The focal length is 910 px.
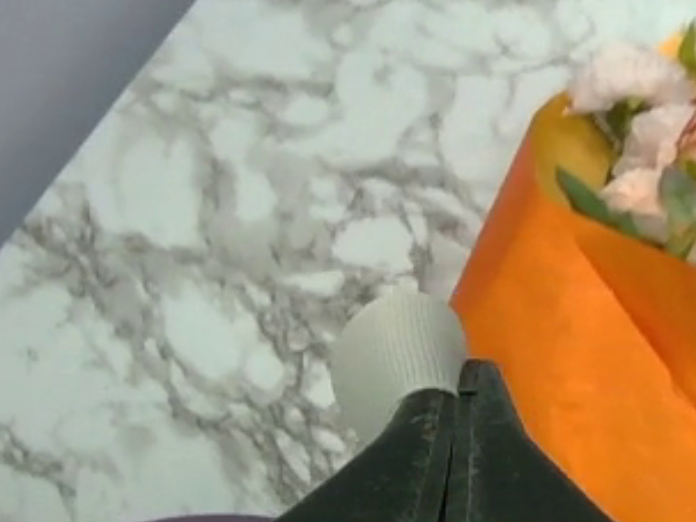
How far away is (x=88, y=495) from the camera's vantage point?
0.585m

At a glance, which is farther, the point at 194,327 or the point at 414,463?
the point at 194,327

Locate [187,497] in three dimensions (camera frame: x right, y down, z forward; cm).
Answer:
(-9.3, 14.1, 55.8)

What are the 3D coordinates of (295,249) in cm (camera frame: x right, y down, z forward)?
(-3.3, -0.7, 60.3)

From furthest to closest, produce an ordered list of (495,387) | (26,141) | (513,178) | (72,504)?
(26,141), (72,504), (513,178), (495,387)

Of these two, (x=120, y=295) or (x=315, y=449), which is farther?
(x=120, y=295)

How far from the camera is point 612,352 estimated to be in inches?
15.85

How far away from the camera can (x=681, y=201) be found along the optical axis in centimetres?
42.2

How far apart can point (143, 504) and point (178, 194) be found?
0.705 feet

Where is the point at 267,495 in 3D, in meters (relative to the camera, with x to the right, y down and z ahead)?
(-0.045, 0.136, 0.538)

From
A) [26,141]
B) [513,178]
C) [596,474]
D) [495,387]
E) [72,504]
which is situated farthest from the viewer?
[26,141]

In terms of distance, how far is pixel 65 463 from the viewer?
60.2 centimetres

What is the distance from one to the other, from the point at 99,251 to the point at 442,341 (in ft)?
1.803

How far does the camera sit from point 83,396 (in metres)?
0.619

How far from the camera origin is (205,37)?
72.0 centimetres

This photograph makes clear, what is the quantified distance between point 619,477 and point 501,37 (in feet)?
1.094

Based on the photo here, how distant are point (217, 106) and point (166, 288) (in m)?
0.144

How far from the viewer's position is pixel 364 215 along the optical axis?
1.948 ft

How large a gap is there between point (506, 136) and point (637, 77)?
0.346ft

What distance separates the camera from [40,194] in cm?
75.2

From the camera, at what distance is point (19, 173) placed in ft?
2.399

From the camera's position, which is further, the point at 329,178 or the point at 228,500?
the point at 329,178

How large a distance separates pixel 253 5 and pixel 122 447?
343mm
